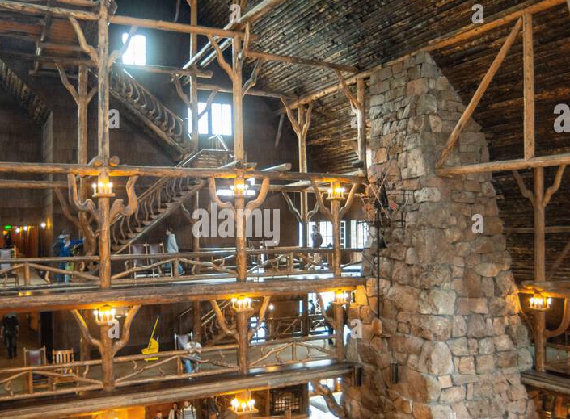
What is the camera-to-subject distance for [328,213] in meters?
13.6

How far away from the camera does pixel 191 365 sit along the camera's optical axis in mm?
13131

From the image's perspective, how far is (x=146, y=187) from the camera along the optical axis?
53.5 feet

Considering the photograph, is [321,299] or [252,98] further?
[252,98]

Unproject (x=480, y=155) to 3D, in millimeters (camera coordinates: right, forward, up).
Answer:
(4660, 12796, 1238)

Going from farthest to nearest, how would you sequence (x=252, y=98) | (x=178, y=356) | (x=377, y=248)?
(x=252, y=98) > (x=377, y=248) > (x=178, y=356)

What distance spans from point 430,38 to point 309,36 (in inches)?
141

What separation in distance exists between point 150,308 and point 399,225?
8.11m

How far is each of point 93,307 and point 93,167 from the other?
9.61 feet

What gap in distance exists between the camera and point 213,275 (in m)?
14.0

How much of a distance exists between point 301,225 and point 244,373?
8693mm

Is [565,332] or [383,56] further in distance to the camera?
[565,332]

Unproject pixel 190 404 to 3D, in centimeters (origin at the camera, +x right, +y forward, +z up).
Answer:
(-281, 1400, -579)

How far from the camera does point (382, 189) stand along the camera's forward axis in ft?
42.3

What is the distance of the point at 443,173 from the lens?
470 inches

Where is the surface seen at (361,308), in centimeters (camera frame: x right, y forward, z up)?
(198, 1333, -269)

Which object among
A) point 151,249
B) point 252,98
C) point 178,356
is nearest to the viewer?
point 178,356

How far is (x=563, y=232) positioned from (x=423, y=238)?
14.3 ft

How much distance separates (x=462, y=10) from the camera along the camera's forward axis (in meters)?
11.2

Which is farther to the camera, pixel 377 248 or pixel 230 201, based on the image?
pixel 230 201

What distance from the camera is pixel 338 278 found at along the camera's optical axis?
42.2 feet

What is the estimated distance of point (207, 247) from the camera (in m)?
17.5

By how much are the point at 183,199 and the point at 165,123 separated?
9.48 ft
